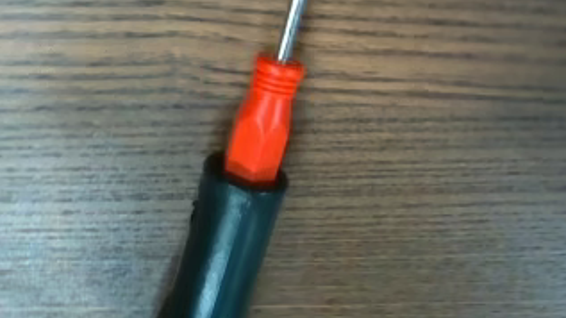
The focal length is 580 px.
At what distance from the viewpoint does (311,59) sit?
122 mm

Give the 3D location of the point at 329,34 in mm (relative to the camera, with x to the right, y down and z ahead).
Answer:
(9, -25, 120)

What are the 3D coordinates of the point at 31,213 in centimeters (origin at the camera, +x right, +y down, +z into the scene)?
(-5.9, 1.3, 12.9)

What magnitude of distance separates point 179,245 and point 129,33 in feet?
0.169

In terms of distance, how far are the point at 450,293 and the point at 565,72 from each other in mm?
59

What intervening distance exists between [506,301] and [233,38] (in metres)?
0.097

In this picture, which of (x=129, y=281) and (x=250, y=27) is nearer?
(x=250, y=27)

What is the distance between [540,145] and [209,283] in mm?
78

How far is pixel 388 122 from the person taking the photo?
0.425ft

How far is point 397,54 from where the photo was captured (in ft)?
0.405

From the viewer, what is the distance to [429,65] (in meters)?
0.125

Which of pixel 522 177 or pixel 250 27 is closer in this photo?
pixel 250 27

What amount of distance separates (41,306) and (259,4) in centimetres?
9.2

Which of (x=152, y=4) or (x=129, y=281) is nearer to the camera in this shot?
(x=152, y=4)

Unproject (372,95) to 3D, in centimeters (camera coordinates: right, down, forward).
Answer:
(1.8, -1.3, 12.6)

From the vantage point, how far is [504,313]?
0.511 ft

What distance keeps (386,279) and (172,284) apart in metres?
0.053

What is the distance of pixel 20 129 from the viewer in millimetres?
120

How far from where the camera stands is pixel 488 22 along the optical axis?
123 millimetres

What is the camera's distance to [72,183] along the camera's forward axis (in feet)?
0.416

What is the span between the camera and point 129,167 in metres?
0.127
